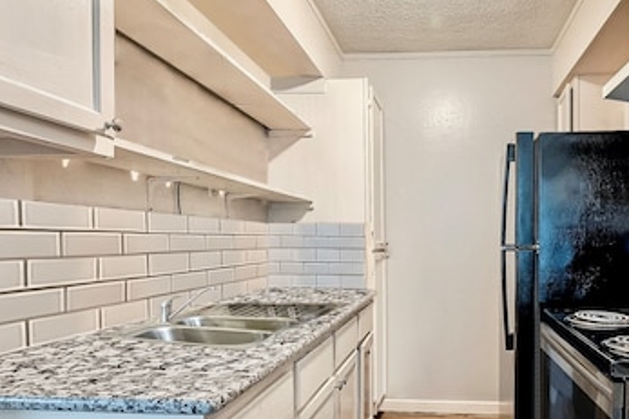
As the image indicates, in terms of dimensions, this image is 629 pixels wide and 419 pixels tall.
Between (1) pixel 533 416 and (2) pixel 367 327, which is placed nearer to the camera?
(1) pixel 533 416

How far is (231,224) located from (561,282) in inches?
60.7

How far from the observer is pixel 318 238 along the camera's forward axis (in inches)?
122

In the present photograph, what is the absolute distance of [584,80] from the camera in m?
2.93

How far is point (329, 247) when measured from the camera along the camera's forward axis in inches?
121

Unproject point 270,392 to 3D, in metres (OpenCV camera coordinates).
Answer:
(-0.10, 0.45, 1.31)

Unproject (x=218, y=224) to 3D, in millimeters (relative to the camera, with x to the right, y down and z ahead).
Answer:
(-411, 74, 2530)

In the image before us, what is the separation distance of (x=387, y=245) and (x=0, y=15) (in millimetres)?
2883

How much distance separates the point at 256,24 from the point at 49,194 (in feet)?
4.31

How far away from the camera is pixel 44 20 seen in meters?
1.08

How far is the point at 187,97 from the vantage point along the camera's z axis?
231 centimetres

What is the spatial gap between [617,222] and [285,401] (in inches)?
54.5

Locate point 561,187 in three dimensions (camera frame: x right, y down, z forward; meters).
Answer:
(0.96, -0.09, 1.93)

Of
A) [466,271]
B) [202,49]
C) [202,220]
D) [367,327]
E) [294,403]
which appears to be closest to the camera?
[294,403]

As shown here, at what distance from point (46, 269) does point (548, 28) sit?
9.60ft

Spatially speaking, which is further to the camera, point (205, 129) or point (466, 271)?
point (466, 271)

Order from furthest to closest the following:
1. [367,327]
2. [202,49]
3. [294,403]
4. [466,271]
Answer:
1. [466,271]
2. [367,327]
3. [202,49]
4. [294,403]

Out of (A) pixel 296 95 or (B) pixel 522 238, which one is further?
(A) pixel 296 95

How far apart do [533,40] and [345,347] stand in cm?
240

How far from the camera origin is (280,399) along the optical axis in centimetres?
137

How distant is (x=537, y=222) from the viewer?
6.43ft

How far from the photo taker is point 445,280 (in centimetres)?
354

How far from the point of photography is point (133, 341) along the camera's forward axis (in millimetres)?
1520
